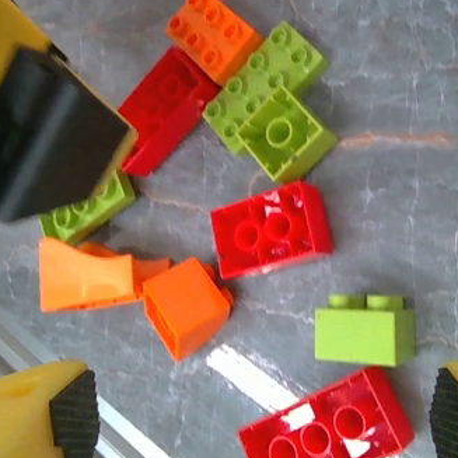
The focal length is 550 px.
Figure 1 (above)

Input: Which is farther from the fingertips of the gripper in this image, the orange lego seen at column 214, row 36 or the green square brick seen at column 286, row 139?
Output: The orange lego
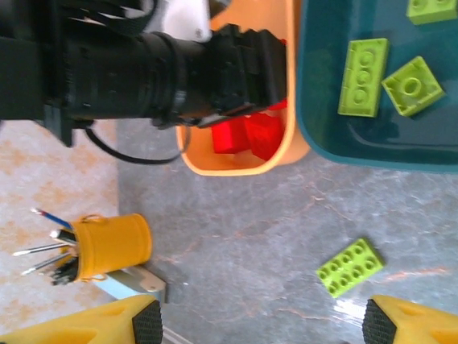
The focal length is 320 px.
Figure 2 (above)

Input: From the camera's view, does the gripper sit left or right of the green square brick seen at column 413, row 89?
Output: Left
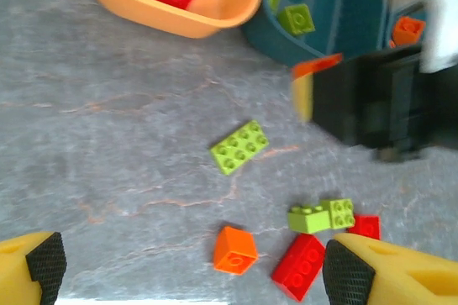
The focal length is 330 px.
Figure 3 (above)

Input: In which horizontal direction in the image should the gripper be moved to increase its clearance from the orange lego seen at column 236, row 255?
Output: Left
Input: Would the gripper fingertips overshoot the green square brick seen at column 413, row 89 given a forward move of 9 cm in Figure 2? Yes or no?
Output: No
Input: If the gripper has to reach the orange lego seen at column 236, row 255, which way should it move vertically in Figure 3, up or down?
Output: Down
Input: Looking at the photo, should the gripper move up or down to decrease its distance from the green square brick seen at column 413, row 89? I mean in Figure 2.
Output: Up
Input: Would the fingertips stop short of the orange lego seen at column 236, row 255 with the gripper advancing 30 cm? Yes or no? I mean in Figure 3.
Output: No
